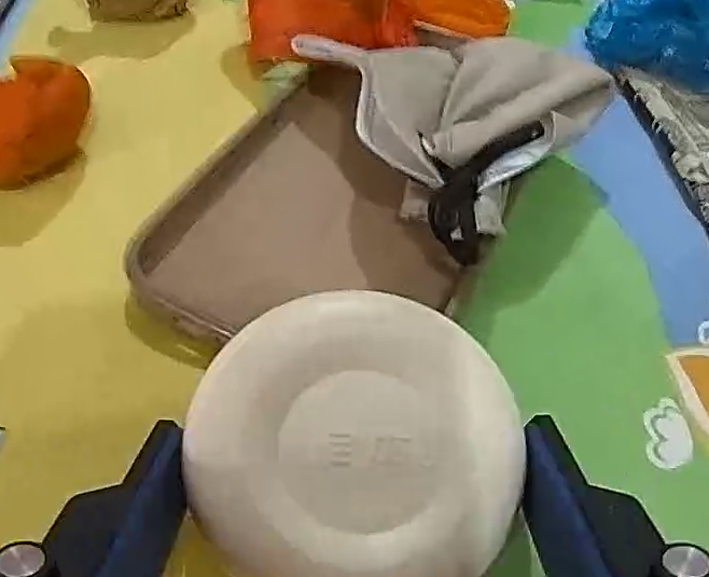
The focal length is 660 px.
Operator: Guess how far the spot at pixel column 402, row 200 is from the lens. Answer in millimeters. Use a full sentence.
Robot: From where the picture was taken, the spot at pixel column 402, row 200 is about 178mm away.
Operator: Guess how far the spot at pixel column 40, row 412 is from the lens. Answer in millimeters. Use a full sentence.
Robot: From where the picture was taken, the spot at pixel column 40, row 412 is about 130mm away.
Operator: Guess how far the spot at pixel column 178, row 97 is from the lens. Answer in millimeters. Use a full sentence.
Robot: From where the picture was taken, the spot at pixel column 178, row 97 is about 203mm away.
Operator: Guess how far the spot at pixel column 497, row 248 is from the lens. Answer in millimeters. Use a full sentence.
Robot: From where the picture was taken, the spot at pixel column 497, row 248 is about 171mm away.
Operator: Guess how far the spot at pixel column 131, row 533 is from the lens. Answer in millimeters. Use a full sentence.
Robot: From where the picture was taken, the spot at pixel column 131, row 533 is about 86mm away.
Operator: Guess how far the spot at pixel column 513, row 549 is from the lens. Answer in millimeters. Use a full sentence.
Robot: From where the picture was taken, the spot at pixel column 513, row 549 is about 123mm away.
